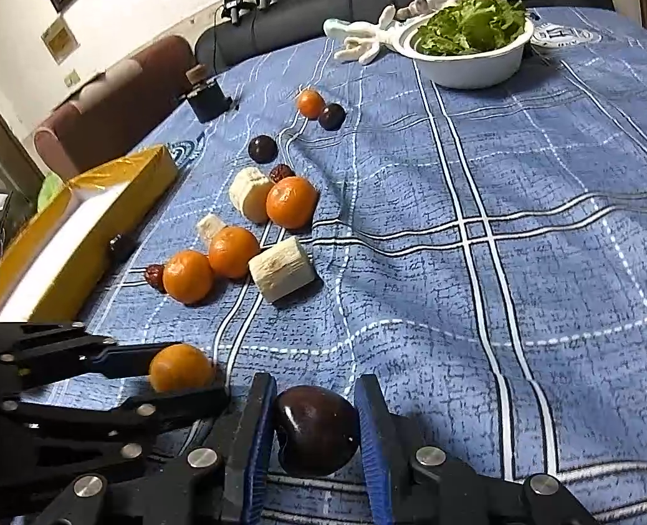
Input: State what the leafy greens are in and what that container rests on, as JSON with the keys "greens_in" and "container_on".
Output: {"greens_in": "white bowl", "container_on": "blue patterned cloth"}
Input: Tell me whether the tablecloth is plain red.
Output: No, it isn't.
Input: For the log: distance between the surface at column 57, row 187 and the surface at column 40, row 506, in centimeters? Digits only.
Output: 267.4
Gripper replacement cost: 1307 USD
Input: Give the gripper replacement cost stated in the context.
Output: 1307 USD
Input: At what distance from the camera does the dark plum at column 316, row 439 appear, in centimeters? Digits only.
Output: 10.0
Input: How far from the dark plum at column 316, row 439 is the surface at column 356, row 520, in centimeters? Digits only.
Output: 4.8
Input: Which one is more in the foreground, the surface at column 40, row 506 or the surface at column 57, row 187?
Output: surface at column 40, row 506
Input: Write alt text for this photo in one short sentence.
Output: A robot gripper closes around a dark round fruit on a blue patterned cloth with other food scattered beyond it.
